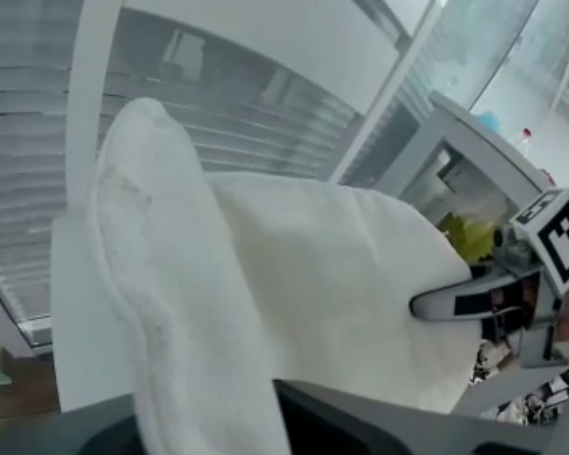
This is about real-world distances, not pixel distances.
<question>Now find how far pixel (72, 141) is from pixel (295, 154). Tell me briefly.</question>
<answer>Between pixel (295, 154) and pixel (72, 141), the distance is 12.9 inches.</answer>
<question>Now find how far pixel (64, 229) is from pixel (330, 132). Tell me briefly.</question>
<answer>Between pixel (330, 132) and pixel (64, 229), the distance is 16.3 inches.</answer>
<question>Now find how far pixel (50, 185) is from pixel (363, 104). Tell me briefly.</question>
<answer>Between pixel (363, 104) and pixel (50, 185), the distance is 16.2 inches.</answer>
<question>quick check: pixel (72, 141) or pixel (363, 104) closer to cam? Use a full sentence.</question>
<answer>Weighing pixel (72, 141) against pixel (363, 104) for camera distance, the nearer is pixel (72, 141).</answer>
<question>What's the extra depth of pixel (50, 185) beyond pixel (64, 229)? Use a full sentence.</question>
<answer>The offset in depth of pixel (50, 185) relative to pixel (64, 229) is 1.2 inches.</answer>
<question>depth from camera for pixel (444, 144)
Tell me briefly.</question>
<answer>The depth at pixel (444, 144) is 19.3 inches.</answer>
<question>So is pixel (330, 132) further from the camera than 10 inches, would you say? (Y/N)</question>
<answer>Y</answer>
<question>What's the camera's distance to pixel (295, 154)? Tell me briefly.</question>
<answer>Pixel (295, 154) has a depth from the camera of 16.3 inches.</answer>
